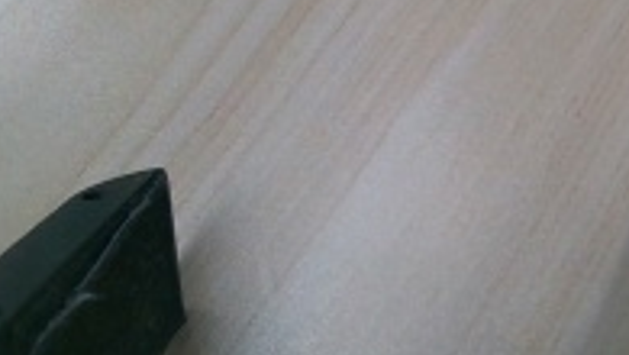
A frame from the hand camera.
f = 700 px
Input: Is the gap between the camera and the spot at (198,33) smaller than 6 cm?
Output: no
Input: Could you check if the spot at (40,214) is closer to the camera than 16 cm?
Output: yes
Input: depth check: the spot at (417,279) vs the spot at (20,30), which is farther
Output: spot at (20,30)
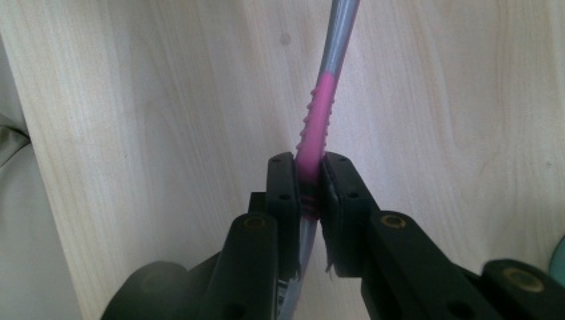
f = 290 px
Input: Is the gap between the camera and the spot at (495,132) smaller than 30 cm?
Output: yes
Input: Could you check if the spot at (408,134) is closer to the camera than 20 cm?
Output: yes
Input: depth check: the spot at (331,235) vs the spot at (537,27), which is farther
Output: spot at (537,27)
